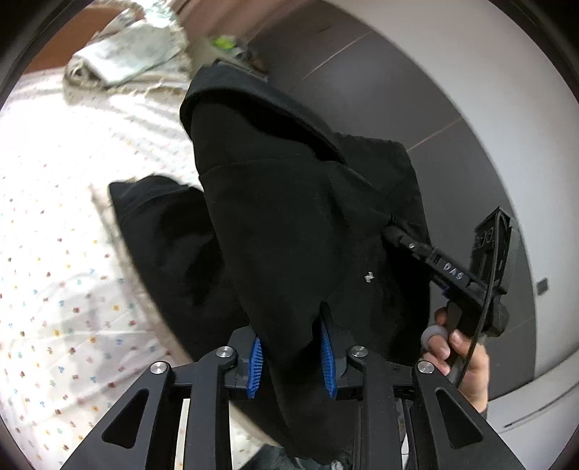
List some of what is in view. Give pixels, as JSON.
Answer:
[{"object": "large black garment", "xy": [290, 217]}, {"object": "folded pale blanket", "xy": [127, 54]}]

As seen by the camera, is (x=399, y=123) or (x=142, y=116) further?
(x=399, y=123)

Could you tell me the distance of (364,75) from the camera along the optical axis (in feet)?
2.764

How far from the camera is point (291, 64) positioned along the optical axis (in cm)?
99.8

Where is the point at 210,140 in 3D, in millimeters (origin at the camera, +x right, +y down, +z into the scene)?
(-45, -63, 109)

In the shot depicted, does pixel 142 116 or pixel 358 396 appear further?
pixel 142 116

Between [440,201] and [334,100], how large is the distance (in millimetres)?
743

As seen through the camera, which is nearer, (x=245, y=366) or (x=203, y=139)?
(x=245, y=366)

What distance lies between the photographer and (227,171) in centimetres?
11.1

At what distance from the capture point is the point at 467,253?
842 mm

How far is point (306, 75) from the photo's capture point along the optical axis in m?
0.987

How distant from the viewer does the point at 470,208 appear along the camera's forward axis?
2.582 feet

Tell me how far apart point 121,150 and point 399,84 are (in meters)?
1.178

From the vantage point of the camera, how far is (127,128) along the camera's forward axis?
26.1cm

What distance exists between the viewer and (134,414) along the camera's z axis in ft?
0.152

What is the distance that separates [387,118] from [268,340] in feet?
3.761

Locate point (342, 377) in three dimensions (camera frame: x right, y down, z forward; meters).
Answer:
(0.018, 0.045, 0.070)

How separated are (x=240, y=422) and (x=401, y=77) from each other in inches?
53.84
